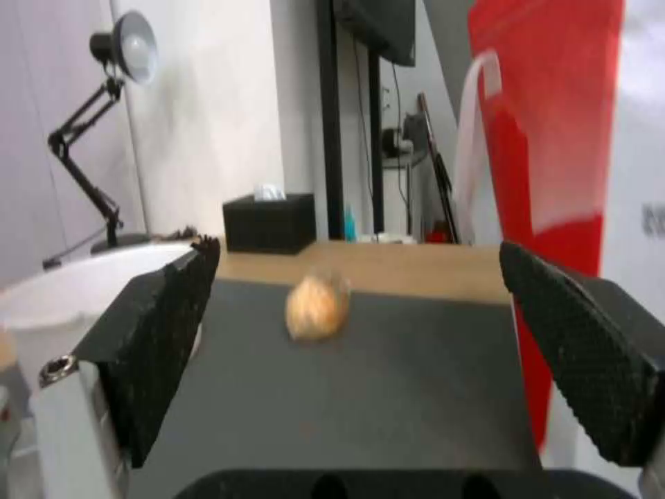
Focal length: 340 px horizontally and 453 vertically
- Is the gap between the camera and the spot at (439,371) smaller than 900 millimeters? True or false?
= true
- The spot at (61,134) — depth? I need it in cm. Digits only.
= 90.3
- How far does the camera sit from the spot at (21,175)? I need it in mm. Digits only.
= 1255
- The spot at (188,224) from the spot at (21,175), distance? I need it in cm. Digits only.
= 74.6
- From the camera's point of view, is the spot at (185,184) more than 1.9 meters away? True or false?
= false
